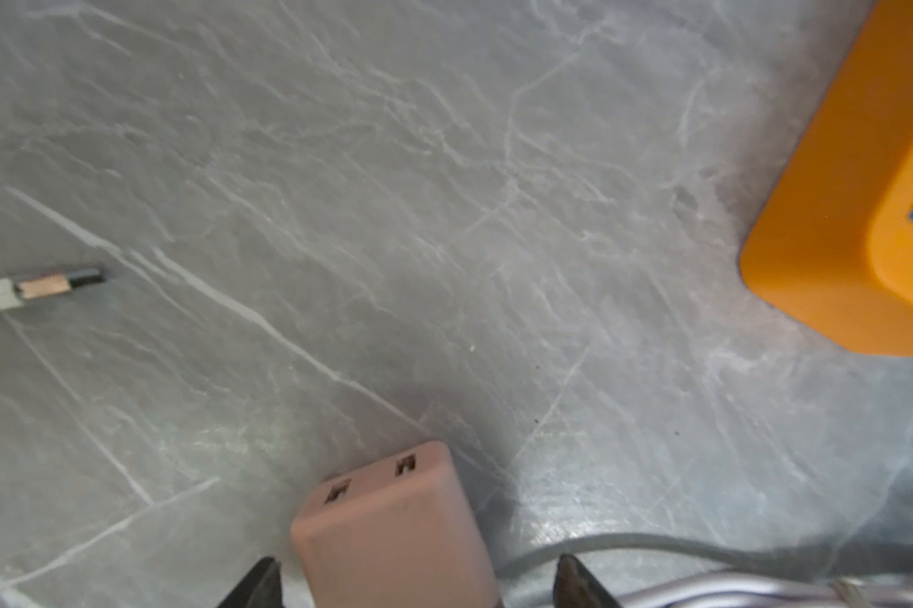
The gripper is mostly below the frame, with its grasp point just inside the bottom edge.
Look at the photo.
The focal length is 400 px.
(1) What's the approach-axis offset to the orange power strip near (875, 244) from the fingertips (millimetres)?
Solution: 17mm.
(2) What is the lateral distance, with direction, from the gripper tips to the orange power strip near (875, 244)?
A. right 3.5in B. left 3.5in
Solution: A
